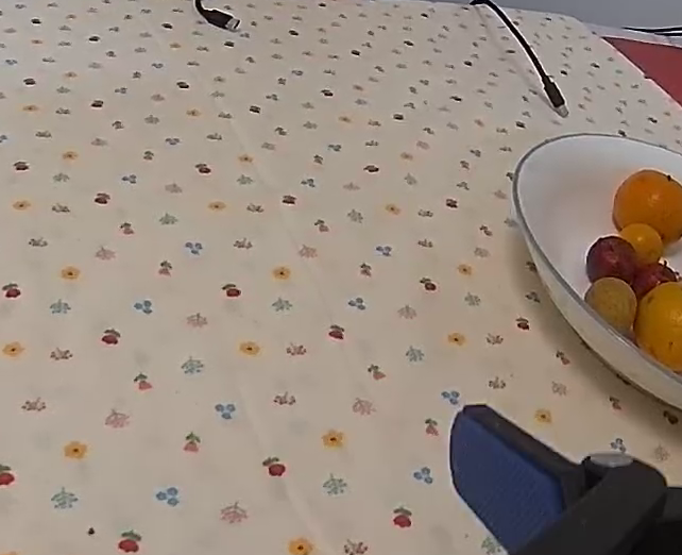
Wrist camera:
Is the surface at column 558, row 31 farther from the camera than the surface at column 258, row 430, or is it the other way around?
When the surface at column 558, row 31 and the surface at column 258, row 430 are compared by camera distance, the farther is the surface at column 558, row 31.

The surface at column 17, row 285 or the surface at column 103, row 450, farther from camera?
When the surface at column 17, row 285 and the surface at column 103, row 450 are compared by camera distance, the farther is the surface at column 17, row 285.

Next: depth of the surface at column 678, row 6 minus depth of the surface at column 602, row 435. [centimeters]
The range offset of the surface at column 678, row 6 beyond the surface at column 602, row 435 is 82.1 cm.

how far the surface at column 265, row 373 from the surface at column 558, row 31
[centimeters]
Taking depth into account, the surface at column 265, row 373 and the surface at column 558, row 31 are 50.4 cm apart.

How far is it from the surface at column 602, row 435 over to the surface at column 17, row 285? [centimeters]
The distance of the surface at column 602, row 435 from the surface at column 17, row 285 is about 24.1 cm.

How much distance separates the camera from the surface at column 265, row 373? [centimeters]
The surface at column 265, row 373 is at a depth of 28.9 cm.

